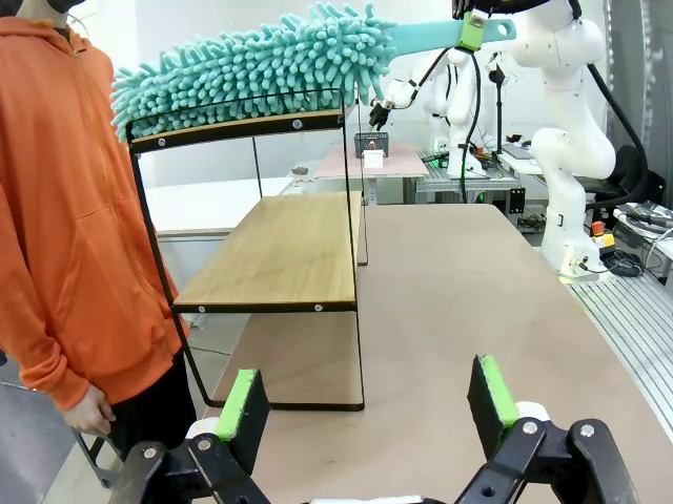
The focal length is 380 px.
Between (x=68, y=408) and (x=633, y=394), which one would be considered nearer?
(x=633, y=394)

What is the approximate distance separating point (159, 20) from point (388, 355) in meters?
2.11

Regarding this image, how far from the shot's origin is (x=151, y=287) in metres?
0.68

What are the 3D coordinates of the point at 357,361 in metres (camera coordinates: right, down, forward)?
(0.027, 0.148, 0.528)

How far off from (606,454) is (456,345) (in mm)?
488

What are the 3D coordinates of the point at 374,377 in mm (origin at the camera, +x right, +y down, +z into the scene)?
(50, 162, 495)

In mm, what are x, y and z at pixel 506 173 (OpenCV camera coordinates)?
(1024, -512, 2125)

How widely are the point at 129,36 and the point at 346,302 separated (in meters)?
1.86

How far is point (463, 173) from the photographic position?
78.02 inches

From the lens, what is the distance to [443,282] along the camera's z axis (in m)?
0.71

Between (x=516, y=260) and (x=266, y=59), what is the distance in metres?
0.67

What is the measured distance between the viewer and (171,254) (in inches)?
71.14

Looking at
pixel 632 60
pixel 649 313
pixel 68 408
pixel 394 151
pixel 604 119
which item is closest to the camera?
pixel 68 408

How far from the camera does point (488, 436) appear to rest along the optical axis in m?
0.11

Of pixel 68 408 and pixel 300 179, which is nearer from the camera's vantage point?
pixel 68 408

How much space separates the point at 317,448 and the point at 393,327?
0.842ft

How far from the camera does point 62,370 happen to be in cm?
45.8

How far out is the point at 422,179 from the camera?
6.699ft

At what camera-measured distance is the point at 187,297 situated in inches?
15.64

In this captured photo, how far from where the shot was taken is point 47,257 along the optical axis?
45.2cm

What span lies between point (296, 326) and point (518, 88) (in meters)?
3.66

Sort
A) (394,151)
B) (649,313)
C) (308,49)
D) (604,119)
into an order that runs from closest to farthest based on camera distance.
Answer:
(308,49)
(649,313)
(394,151)
(604,119)

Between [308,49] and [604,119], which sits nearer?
[308,49]
